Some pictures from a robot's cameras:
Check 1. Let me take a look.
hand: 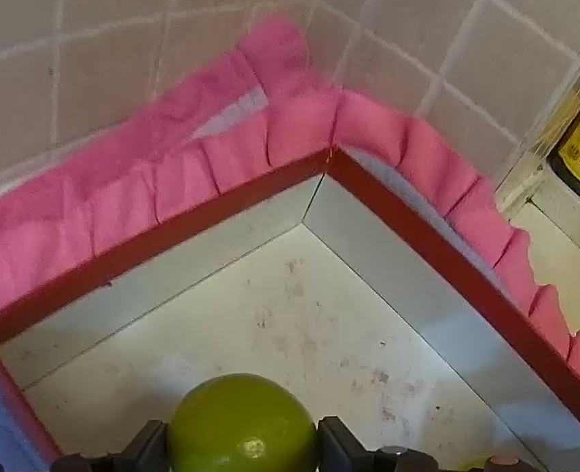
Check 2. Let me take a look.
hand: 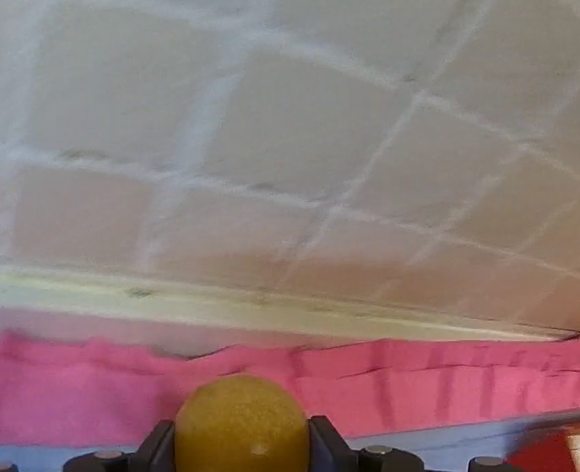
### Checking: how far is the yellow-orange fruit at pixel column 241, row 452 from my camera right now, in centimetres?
11.9 cm

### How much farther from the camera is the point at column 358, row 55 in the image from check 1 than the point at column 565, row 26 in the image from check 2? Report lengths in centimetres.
19.1 cm

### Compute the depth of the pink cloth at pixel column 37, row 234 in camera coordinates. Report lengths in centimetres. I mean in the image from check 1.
24.1 cm

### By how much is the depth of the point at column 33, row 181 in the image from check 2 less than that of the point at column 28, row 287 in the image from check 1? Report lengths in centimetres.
4.0 cm

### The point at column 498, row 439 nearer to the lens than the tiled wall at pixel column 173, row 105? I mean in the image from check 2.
Nope

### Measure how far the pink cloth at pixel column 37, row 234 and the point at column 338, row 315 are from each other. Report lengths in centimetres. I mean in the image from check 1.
17.6 cm

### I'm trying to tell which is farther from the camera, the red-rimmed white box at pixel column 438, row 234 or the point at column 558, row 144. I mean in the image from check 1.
The point at column 558, row 144

